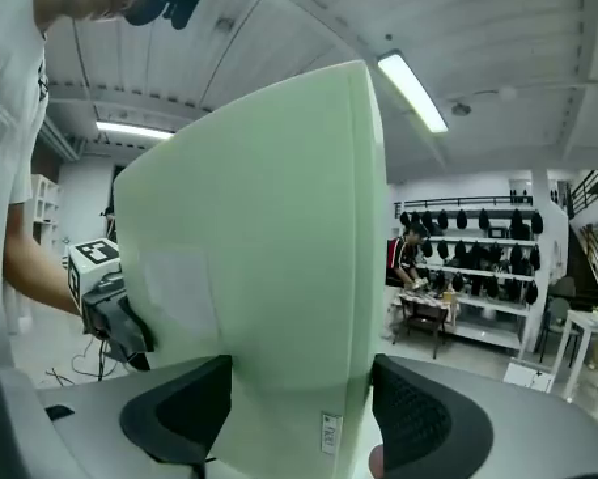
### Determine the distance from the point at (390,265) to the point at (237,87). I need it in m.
2.85

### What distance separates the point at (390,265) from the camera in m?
2.39

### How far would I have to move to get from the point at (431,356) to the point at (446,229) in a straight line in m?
1.70

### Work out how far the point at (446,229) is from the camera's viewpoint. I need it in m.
2.39

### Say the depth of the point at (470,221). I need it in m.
2.18

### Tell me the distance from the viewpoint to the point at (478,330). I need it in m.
1.98

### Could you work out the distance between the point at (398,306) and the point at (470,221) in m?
1.54

